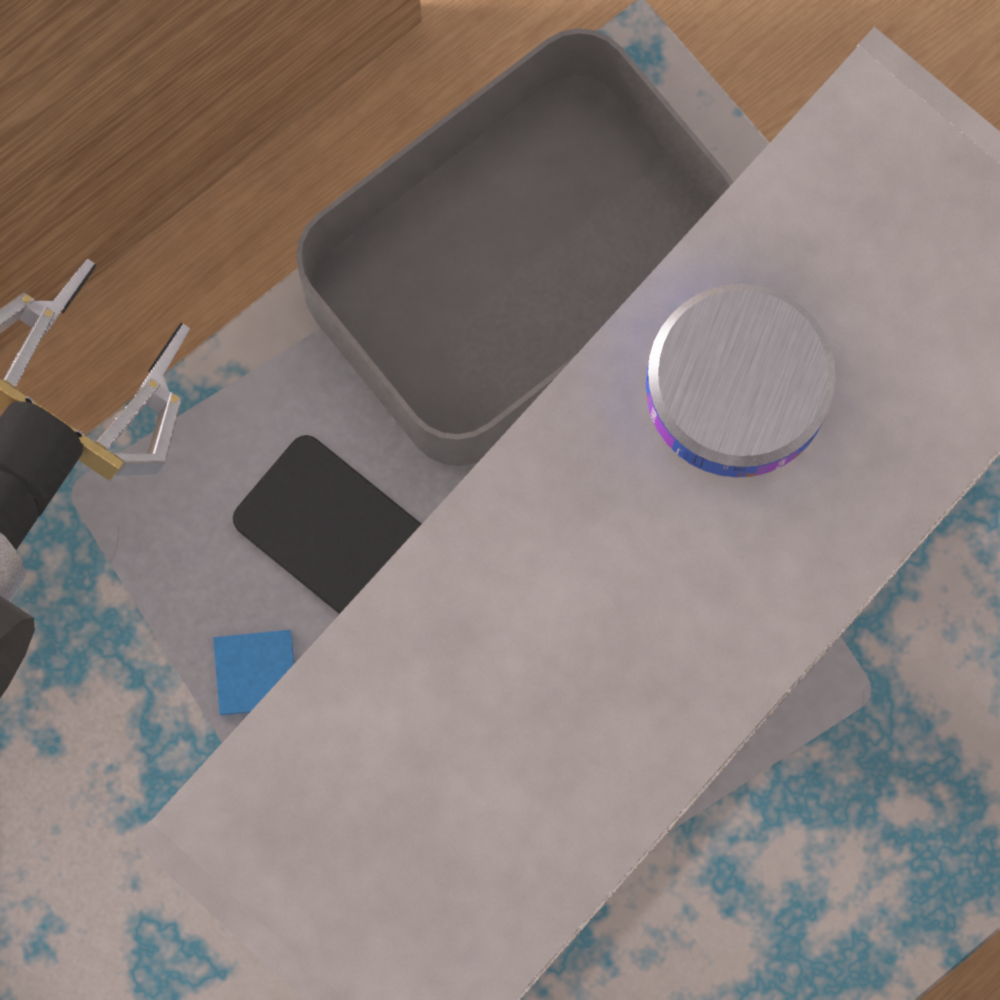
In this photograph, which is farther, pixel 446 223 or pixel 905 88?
pixel 446 223

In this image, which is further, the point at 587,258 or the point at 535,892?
the point at 587,258

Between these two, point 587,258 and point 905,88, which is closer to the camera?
point 905,88

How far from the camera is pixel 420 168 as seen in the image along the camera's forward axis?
189.7 centimetres

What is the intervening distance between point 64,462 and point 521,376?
13.79 inches

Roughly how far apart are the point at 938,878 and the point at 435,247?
51.6 cm

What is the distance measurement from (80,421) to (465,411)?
750 mm

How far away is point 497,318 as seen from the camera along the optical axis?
6.257 feet

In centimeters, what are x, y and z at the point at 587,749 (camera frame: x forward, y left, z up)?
(133.9, -4.0, -11.3)

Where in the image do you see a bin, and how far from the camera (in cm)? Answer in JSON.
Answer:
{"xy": [505, 240], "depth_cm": 191.7}

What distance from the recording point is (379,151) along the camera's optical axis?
2607 millimetres

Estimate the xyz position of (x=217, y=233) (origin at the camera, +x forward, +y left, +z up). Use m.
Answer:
(2.593, 0.248, 0.234)

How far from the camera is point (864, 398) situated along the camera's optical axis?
1369mm

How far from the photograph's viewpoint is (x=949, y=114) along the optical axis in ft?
4.57

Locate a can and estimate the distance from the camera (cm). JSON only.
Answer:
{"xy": [740, 380], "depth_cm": 133.4}

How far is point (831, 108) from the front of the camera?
4.573ft

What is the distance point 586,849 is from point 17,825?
2.051 ft

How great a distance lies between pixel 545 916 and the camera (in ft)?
4.35

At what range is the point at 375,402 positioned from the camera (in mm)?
1900
